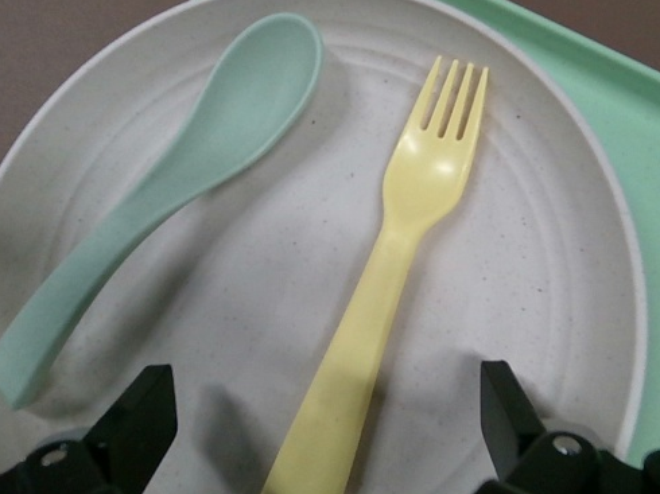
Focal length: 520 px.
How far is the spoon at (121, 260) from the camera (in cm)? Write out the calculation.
Physical span ≈ 13.8 cm
Endpoints: (10, 403), (310, 22)
Span in the image = √((310 - 10)² + (403 - 22)²) = 485 px
Depth = focal length × physical span / span in the image = 520 × 13.8 / 485 = 14.8 cm
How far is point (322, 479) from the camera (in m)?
0.14
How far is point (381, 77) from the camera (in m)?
0.18
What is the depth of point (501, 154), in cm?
16.6
